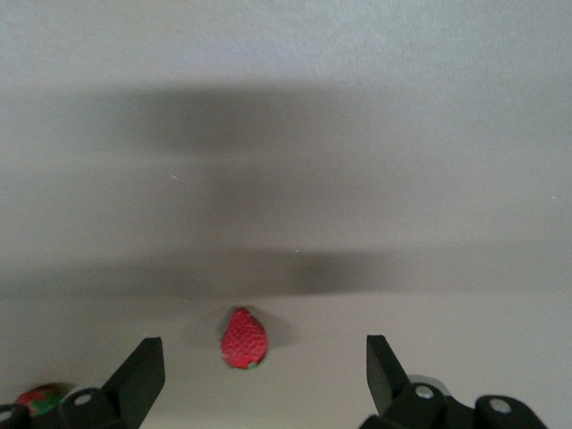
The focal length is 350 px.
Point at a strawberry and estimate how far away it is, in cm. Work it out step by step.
Pixel: (244, 338)
Edges: (235, 367), (254, 318)
Size in the image = sqrt((254 - 235)^2 + (367 - 318)^2) = 53 px
Actual size ≈ 3.2 cm
Depth = focal length * actual size / size in the image = 350 * 3.2 / 53 = 21.1 cm
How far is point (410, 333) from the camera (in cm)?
23.9
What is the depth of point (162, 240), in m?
0.21
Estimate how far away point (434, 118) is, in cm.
17.7
